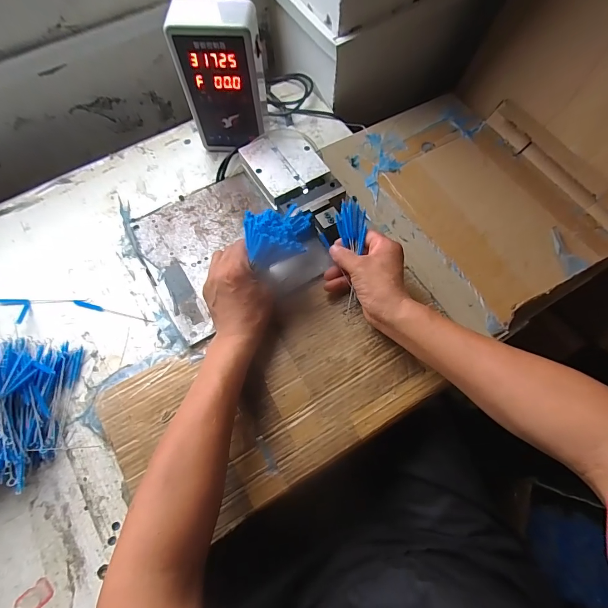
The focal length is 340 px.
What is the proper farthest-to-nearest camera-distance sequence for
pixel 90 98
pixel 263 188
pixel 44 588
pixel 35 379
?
1. pixel 90 98
2. pixel 263 188
3. pixel 35 379
4. pixel 44 588

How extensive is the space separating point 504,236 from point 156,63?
0.66m

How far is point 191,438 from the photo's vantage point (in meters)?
0.30

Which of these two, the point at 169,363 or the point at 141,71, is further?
the point at 141,71

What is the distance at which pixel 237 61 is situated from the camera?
18.96 inches

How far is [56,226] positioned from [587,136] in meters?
0.84

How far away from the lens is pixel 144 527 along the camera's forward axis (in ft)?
0.77

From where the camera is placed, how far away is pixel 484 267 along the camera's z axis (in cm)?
49.9

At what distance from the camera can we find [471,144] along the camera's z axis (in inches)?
24.23

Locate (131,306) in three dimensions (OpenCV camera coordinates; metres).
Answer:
(-0.240, 0.006, 0.480)

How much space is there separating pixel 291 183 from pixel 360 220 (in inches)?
4.97

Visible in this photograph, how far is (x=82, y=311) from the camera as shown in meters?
0.48

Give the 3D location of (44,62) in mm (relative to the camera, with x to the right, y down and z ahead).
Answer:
(-397, -365, 564)

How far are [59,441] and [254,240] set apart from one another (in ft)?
1.09

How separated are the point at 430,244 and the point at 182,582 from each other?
492 mm

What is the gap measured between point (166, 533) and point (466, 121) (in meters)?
0.74

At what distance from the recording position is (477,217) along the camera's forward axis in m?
0.53

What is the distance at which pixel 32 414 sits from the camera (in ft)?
1.29

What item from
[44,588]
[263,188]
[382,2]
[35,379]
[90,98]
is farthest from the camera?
[90,98]

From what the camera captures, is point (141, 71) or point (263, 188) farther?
point (141, 71)

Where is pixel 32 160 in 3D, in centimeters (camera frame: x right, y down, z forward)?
(-49.2, -25.5, 64.9)

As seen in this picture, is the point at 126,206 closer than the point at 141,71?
Yes

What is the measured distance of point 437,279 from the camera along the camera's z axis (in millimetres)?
488
